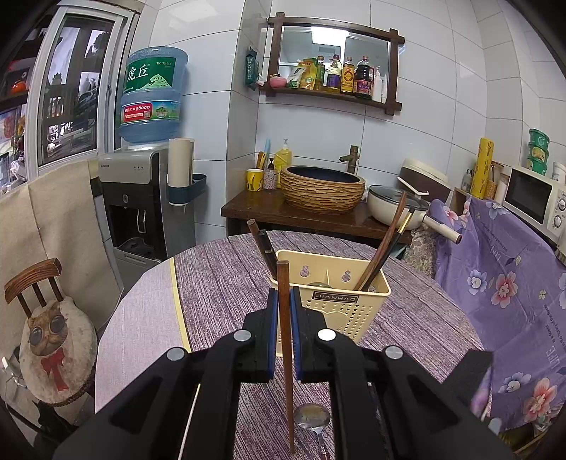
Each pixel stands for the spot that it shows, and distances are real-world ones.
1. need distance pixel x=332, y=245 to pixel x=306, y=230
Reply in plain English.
I get 21.8 cm.
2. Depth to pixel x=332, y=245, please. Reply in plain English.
Pixel x=332, y=245 sits about 63.5 cm away.
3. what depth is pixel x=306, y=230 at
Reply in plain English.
I'd say 84.0 cm.
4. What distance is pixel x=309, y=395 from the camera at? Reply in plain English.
It's 24.0 cm away.
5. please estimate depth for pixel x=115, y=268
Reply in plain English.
That's 78.7 cm.
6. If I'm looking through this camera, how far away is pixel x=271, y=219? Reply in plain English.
About 82.6 cm.
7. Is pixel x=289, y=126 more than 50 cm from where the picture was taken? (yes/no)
Yes
